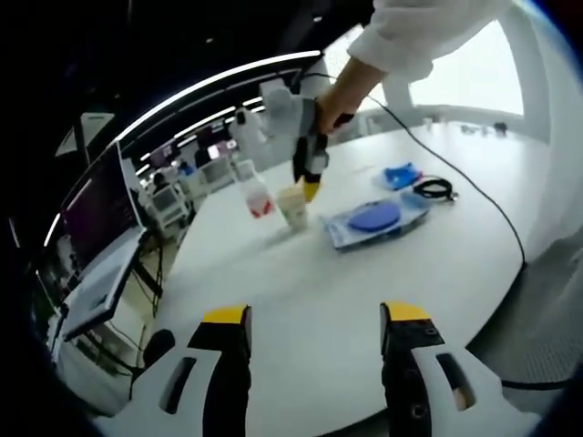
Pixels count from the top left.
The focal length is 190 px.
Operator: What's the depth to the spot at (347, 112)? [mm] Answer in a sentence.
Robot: Its depth is about 273 millimetres.
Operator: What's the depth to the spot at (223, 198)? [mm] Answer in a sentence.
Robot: Its depth is about 877 millimetres.
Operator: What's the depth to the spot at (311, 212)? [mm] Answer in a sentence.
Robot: Its depth is about 481 millimetres.
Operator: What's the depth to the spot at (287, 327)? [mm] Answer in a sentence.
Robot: Its depth is about 228 millimetres.
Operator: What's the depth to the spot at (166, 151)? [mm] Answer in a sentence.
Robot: Its depth is about 2532 millimetres.
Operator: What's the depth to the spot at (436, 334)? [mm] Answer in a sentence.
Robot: Its depth is about 66 millimetres.
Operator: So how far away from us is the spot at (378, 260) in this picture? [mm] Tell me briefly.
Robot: Roughly 283 millimetres.
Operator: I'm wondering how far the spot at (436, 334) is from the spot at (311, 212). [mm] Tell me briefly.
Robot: Approximately 427 millimetres.
